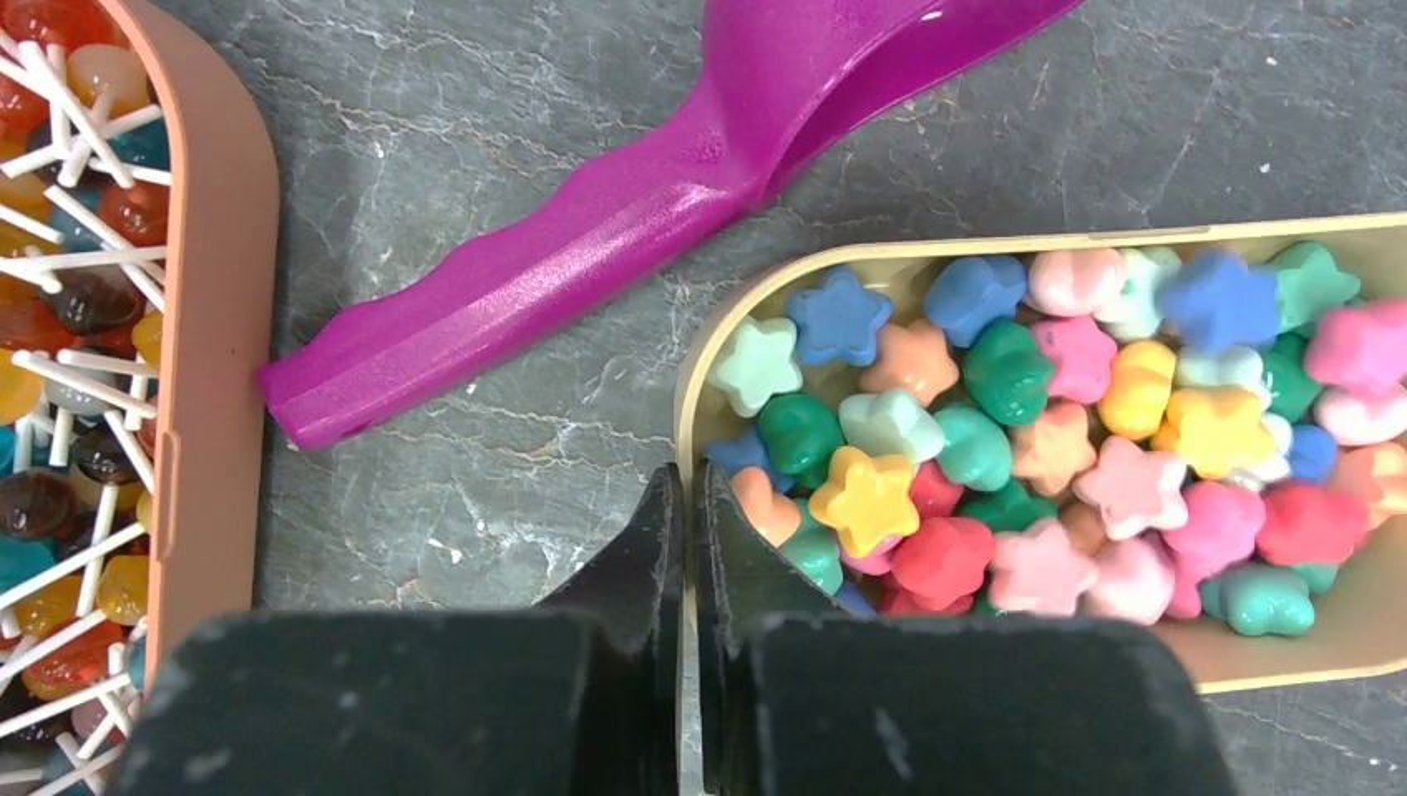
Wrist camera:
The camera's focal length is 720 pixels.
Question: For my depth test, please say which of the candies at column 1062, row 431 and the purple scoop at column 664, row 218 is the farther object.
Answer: the candies

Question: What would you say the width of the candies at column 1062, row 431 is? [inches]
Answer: ~0.8 in

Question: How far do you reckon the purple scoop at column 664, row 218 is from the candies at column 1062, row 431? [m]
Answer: ~0.102 m

